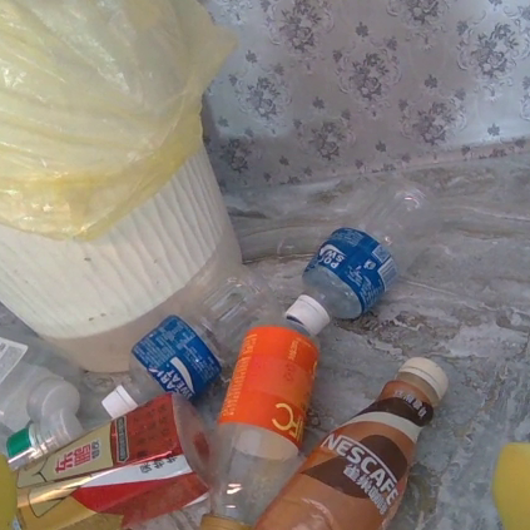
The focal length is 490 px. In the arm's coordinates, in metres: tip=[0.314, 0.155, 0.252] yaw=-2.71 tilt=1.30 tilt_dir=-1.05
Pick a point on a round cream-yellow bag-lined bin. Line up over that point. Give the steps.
Round cream-yellow bag-lined bin: at (123, 263)
Spot straight below the gripper: below the picture
Offset right in the picture ≈ -0.134 m
Offset up in the picture ≈ 0.244 m
Picture right, in the arm's axes = (cos(yaw), sin(yaw)) = (cos(-2.71), sin(-2.71)) = (-0.908, -0.418)
Picture up, in the arm's axes = (-sin(yaw), cos(yaw)) = (0.418, -0.908)
Move = offset right × picture right + offset up × picture up = -0.134 × (-0.908, -0.418) + 0.244 × (0.418, -0.908) = (0.224, -0.166) m
Target = tip + move = (0.314, 0.155) + (0.224, -0.166) = (0.538, -0.011) m
Length of the move = √(0.224² + (-0.166)²) = 0.279 m
Already lined up (within 0.02 m)? 0.279 ≥ 0.02, so no
